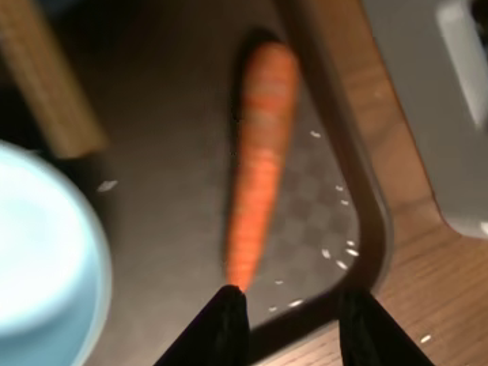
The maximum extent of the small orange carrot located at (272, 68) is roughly 0.126 metres.
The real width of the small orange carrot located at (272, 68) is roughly 0.021 metres.
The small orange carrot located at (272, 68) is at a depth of 0.218 metres.
